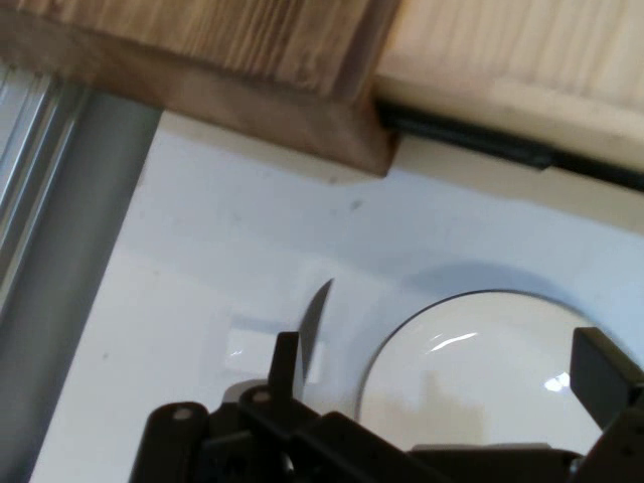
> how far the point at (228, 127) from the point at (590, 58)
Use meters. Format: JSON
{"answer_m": 0.269}
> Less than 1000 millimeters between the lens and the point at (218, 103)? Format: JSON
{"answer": true}
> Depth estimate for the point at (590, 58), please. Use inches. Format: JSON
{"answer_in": 16.4}
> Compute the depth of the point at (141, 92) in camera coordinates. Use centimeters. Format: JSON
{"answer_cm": 48.1}
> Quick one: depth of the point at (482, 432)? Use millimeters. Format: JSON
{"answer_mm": 401}
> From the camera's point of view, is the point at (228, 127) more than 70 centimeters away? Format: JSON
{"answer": false}
